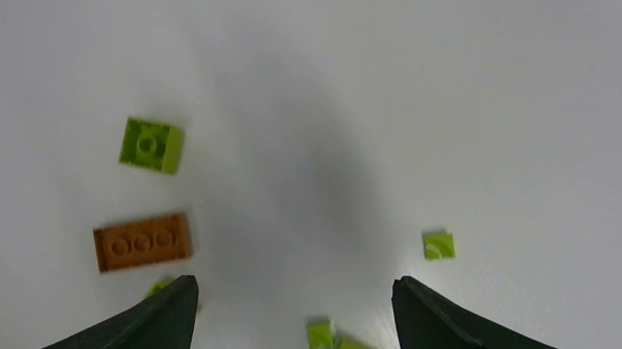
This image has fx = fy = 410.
<question>If image x increased to the left instead, would the x of the tiny yellow-green lego at pixel <438, 244> minus the x of the orange-brown lego at pixel <151, 241> be negative or positive?</question>
<answer>negative</answer>
<question>After a pan to centre the orange-brown lego at pixel <151, 241> that stops halfway, on which side of centre does the orange-brown lego at pixel <151, 241> remain, right or left?</question>
<answer>left</answer>
